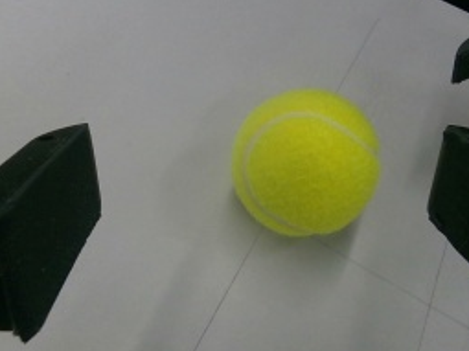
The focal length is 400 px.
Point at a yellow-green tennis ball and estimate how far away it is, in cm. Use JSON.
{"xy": [306, 164], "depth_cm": 15.6}
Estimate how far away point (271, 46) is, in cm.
26.8
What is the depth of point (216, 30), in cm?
26.5
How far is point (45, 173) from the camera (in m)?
0.077
